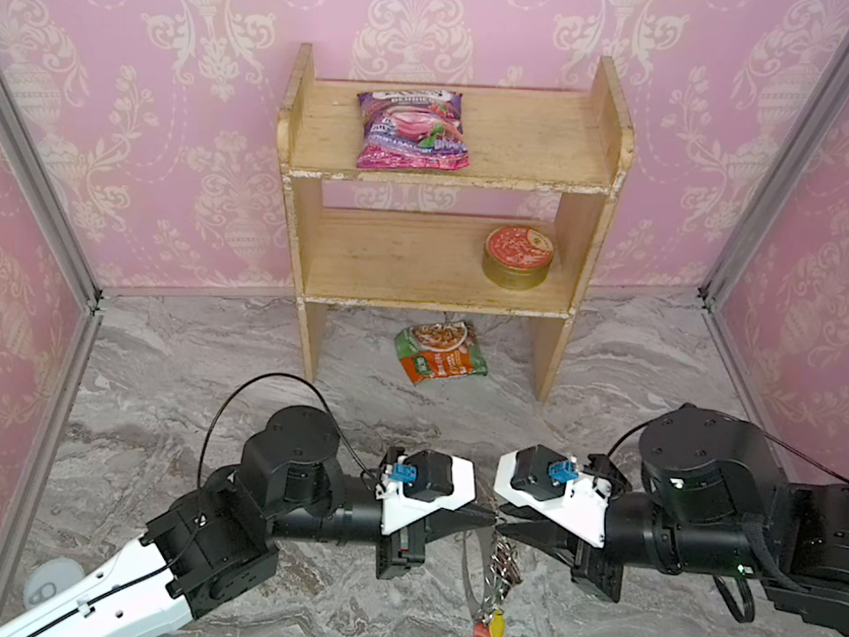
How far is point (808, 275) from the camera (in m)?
1.02
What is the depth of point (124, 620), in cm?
45.2
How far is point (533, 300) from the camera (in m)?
0.93
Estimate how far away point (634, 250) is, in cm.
120.4
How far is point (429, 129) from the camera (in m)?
0.77
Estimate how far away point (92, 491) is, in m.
0.97
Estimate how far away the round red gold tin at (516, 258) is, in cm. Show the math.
Real size: about 9.8 cm
Edges: (483, 248), (550, 268)
Apparent size = sqrt((550 - 483)^2 + (268 - 248)^2) = 70 px
Focal length: about 650 px
Depth = focal length * real size / apparent size = 650 * 9.8 / 70 = 91.0 cm
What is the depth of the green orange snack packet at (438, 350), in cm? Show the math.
Real size: about 13.7 cm
Edges: (398, 353), (477, 346)
Apparent size = sqrt((477 - 398)^2 + (353 - 346)^2) = 79 px
Depth = focal length * real size / apparent size = 650 * 13.7 / 79 = 112.7 cm
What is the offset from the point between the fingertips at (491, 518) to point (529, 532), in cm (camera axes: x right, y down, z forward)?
2.2, -0.2, -4.9
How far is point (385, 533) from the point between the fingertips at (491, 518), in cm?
10.5
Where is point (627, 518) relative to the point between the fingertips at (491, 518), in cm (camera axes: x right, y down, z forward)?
8.1, -2.6, -9.9
